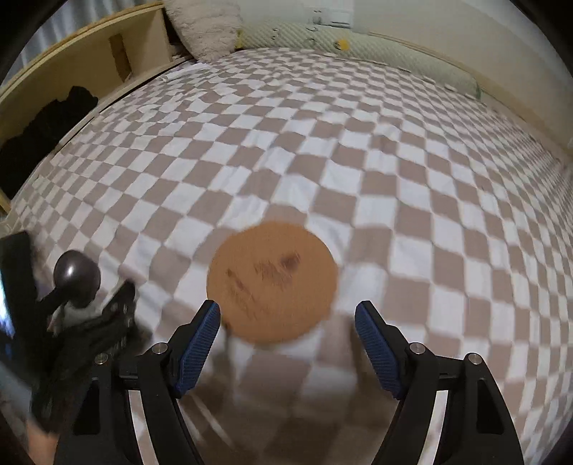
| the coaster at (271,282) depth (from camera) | 15.4 cm. |
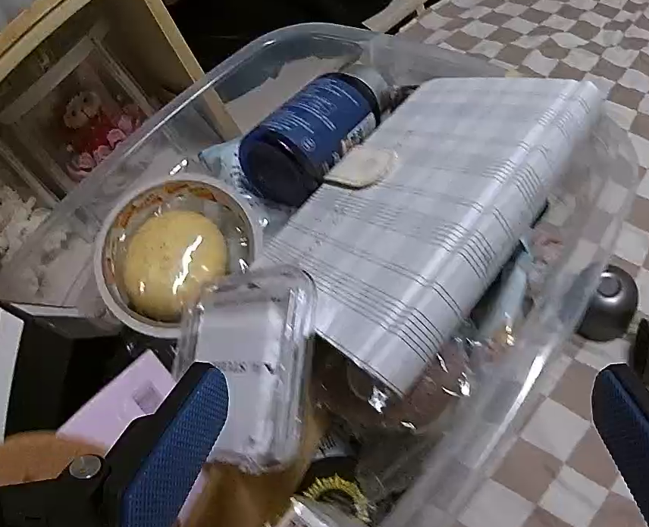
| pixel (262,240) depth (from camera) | 22.8 cm. |
